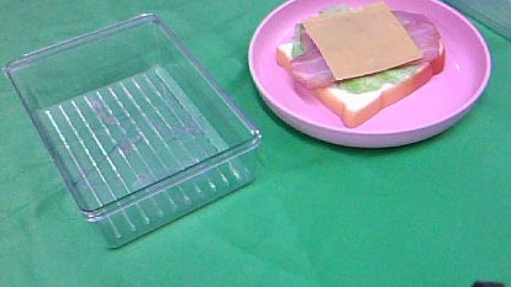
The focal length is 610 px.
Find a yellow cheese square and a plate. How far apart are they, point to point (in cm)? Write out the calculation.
Yellow cheese square: pixel (364, 41), depth ≈ 54.0 cm
Plate: pixel (430, 110), depth ≈ 52.3 cm
Offset across the image ≈ 8.3 cm
Depth offset = 54.0 - 52.3 = 1.7 cm
Distance = √(offset across the image² + depth offset²) = √(8.3² + 1.7²) = 8.5 cm
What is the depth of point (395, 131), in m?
0.47
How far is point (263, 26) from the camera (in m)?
0.56
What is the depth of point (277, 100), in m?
0.52
